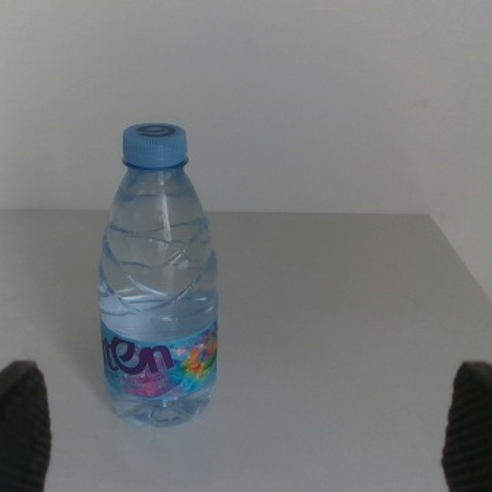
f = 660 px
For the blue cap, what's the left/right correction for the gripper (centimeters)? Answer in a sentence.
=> The left-right offset of the blue cap with respect to the end effector is 3.8 cm to the left.
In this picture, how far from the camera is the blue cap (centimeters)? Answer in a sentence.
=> Measured from the camera, the blue cap is 32.0 cm away.
